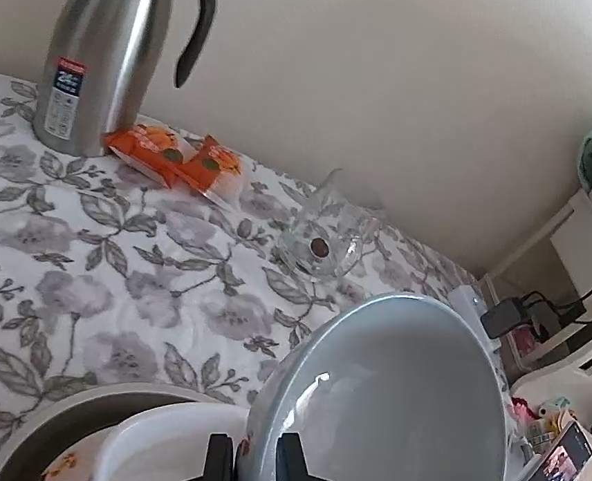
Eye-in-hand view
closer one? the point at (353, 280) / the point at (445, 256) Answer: The point at (353, 280)
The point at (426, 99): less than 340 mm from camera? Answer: No
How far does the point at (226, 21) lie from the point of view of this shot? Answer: 507 mm
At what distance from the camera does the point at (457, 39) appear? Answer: 533 mm
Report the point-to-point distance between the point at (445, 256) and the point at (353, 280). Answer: 331 mm
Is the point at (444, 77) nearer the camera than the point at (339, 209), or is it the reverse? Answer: The point at (339, 209)
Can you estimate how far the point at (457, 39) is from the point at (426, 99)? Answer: 109 mm
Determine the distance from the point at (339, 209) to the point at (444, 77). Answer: 306 mm
